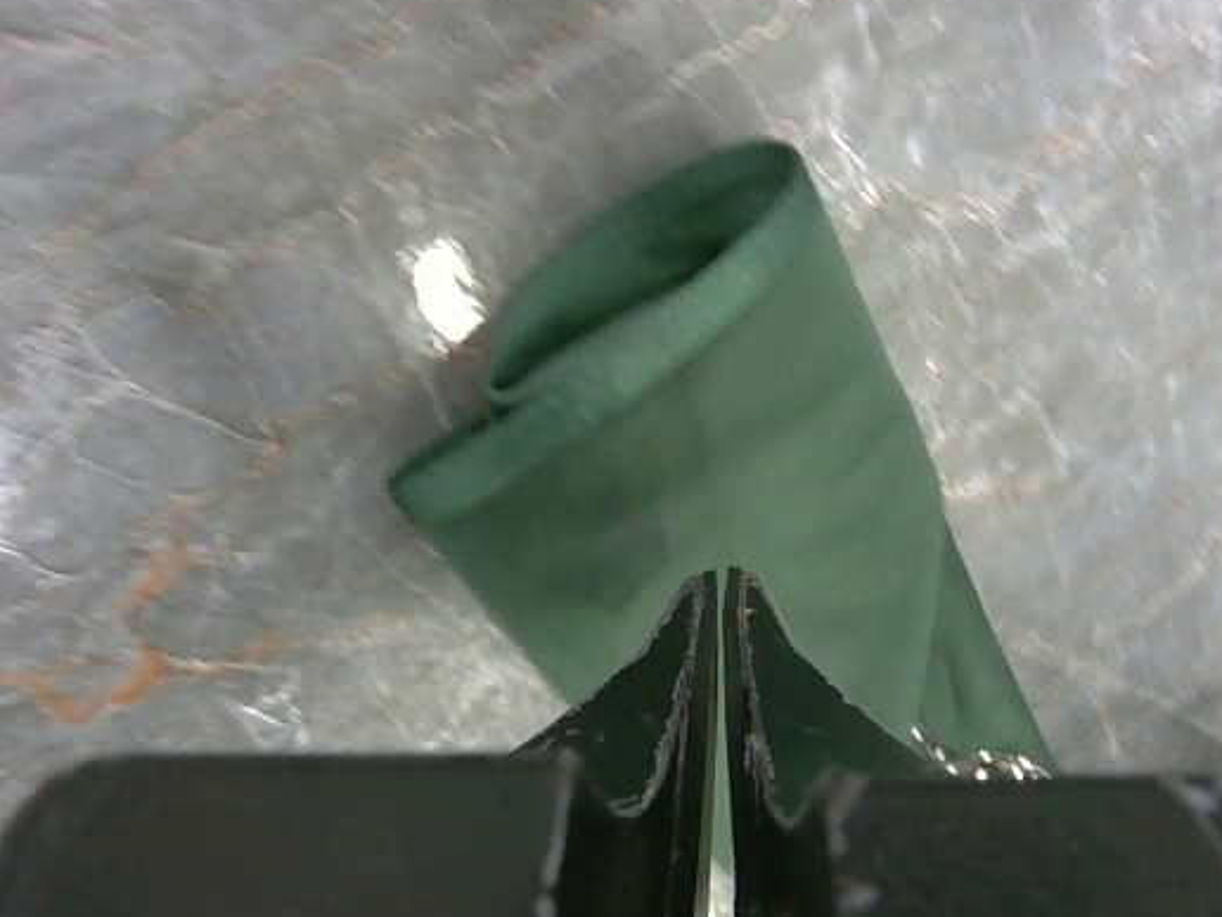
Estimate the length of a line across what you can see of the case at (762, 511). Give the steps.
True size: about 9.0 cm
Endpoints: (501, 627), (923, 440)
Size in the image = sqrt((923 - 501)^2 + (627 - 440)^2) = 462 px
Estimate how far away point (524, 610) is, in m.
0.156
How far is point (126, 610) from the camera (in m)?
0.136
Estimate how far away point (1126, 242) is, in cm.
23.1
